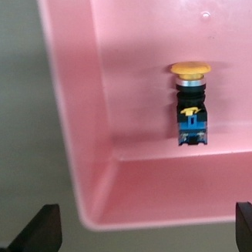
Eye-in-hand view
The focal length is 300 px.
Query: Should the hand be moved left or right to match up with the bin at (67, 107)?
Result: Left
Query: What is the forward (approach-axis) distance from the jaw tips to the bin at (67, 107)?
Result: 6.6 centimeters
